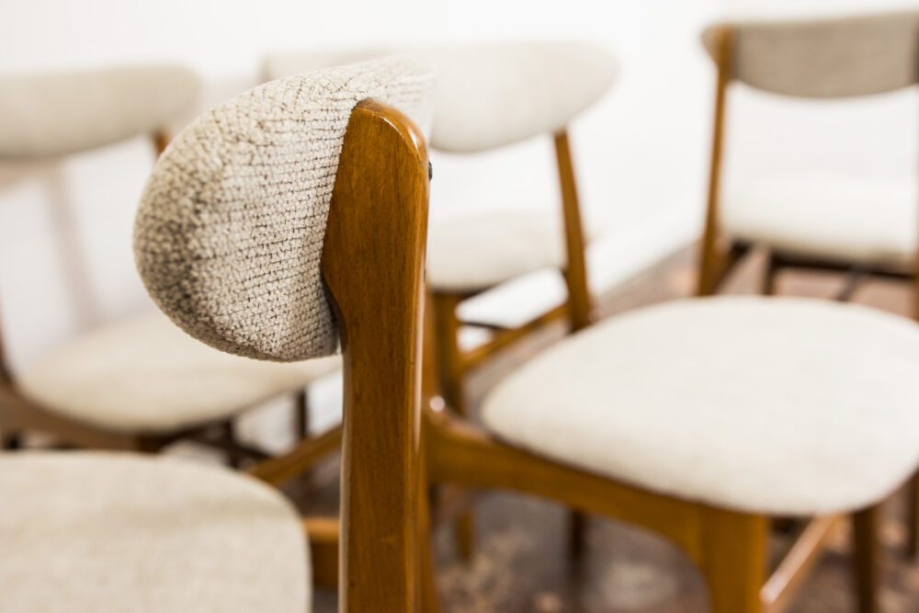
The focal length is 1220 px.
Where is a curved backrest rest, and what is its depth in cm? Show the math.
Location: (493, 88)
Edge pixels: (266, 77), (603, 91)
Span in the image = sqrt((603 - 266)**2 + (91 - 77)**2) = 337 px
Actual span ~ 42.8 cm
Depth = focal length * actual span / span in the image = 1220 * 42.8 / 337 = 154.9 cm
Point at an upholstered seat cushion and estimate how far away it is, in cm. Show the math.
Location: (157, 379)
Edge pixels: (17, 379), (336, 368)
Span in the image = sqrt((336 - 17)**2 + (379 - 368)**2) = 319 px
Actual span ~ 39.6 cm
Depth = focal length * actual span / span in the image = 1220 * 39.6 / 319 = 151.4 cm
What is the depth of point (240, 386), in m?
1.496
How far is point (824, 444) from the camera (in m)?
1.246
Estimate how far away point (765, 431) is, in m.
1.266
